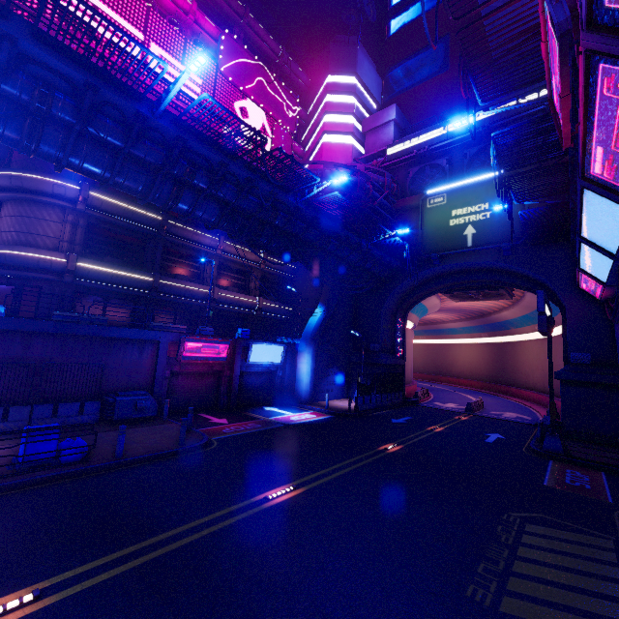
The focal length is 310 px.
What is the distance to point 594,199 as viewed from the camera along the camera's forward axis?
923cm

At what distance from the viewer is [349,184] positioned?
952 inches

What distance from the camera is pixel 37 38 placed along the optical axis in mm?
8844

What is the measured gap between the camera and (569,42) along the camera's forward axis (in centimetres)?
538

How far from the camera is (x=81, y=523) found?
7.16 m

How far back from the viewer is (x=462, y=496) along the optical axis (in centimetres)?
1001

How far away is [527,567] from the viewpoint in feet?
22.0

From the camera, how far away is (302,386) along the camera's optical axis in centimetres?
2466

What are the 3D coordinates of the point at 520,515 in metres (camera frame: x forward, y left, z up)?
(8.98, -6.13, -5.99)

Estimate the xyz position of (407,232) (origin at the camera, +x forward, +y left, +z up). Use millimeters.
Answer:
(28219, -8951, 7011)

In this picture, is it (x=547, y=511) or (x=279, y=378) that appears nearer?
(x=547, y=511)

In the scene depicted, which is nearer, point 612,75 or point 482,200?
point 612,75

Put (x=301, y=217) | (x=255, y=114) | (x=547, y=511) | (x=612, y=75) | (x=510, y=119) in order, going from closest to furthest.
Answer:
(x=612, y=75) < (x=547, y=511) < (x=301, y=217) < (x=510, y=119) < (x=255, y=114)

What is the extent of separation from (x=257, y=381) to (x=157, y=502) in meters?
15.9

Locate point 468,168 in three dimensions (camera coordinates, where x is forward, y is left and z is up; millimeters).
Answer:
(27969, -14378, 12717)

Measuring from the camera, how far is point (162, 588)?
544 cm

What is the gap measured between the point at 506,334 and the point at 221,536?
159 ft

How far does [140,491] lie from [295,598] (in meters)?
5.72

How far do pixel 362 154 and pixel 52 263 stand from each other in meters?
31.8

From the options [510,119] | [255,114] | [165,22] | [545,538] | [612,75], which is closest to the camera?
[612,75]

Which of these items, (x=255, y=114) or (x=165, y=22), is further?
(x=255, y=114)

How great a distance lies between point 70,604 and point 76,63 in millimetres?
13570

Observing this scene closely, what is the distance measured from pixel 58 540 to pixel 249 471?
5.41 meters
